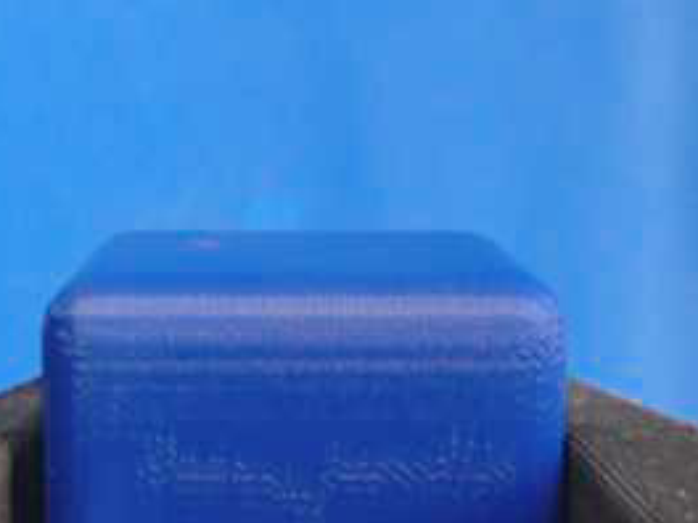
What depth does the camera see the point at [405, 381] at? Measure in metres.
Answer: about 0.132m
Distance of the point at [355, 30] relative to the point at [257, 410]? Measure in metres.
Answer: about 0.224m
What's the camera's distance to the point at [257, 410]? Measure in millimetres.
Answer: about 132mm
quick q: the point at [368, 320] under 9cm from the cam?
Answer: no
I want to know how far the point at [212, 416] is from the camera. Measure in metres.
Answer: about 0.132m
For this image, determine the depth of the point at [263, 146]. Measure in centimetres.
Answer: about 34.7cm
